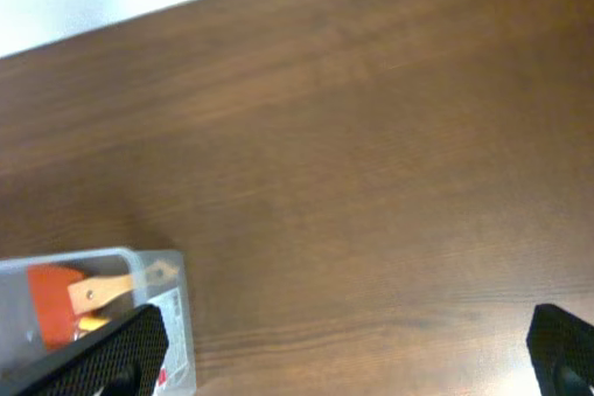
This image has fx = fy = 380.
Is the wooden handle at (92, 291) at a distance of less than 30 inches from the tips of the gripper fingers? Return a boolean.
true
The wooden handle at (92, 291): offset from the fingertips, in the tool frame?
left: 11.1 inches, down: 8.4 inches and forward: 10.2 inches
